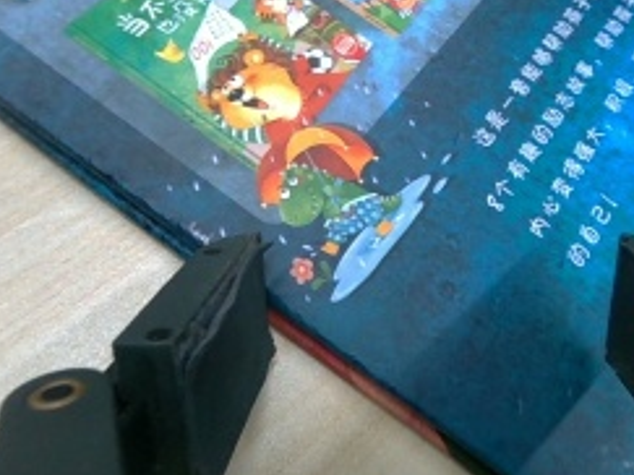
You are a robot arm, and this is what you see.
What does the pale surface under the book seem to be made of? Wood, or a wood-look material.
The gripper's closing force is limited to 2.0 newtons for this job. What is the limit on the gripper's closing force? The closing force is limited to 2.0 newtons.
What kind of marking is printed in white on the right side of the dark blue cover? Lines of Chinese characters.
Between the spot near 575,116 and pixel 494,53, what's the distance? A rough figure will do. The 3D distance between the spot near 575,116 and pixel 494,53 comes to 3 cm.
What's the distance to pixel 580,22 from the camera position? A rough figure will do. The camera is separated from pixel 580,22 by 16 cm.
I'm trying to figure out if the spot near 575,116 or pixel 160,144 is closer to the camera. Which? Weighing the spot near 575,116 against pixel 160,144 for camera distance, the nearer is pixel 160,144.
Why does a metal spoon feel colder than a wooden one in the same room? Metal conducts heat away from your hand faster than wood does.
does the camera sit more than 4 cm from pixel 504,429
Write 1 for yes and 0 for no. 1
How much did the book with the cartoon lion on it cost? Can't tell from the photo.
